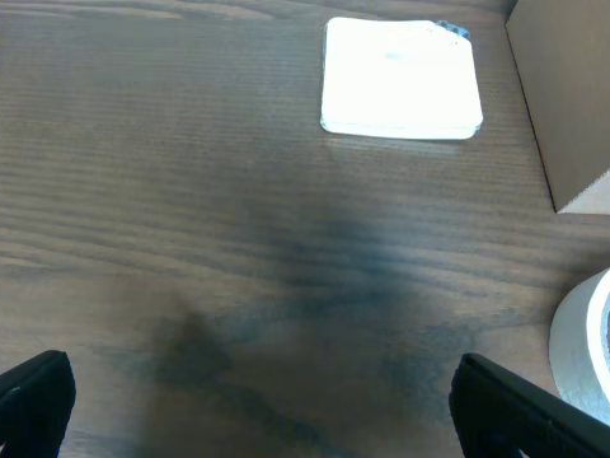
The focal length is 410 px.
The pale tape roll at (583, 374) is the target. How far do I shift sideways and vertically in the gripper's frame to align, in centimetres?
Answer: 11.5 cm right; 3.6 cm down.
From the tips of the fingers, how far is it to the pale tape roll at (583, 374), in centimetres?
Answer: roughly 12.6 cm
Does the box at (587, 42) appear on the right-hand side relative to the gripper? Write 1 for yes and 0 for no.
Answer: 1
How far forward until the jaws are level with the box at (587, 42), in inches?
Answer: Roughly 5.0 in.
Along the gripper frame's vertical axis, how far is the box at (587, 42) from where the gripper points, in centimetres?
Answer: 6.7 cm up.
